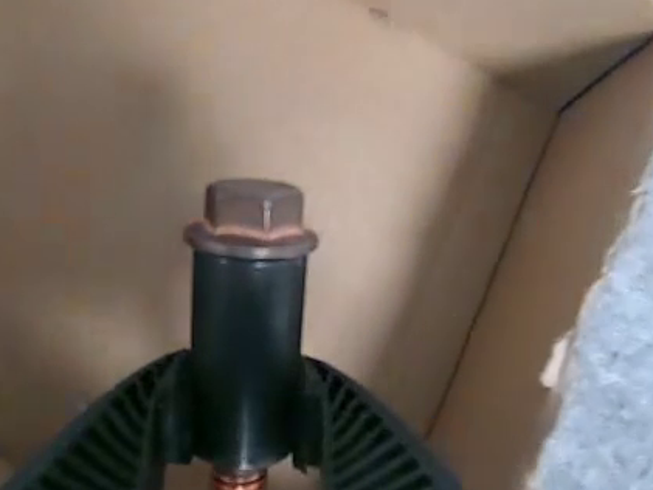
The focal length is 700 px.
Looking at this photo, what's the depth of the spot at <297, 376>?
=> 11.7 cm.
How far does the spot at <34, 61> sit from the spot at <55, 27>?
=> 1.0 cm.
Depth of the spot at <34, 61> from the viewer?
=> 17.2 cm.
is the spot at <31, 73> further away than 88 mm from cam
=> Yes.
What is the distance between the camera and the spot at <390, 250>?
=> 18.0 cm.
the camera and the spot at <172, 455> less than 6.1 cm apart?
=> No.
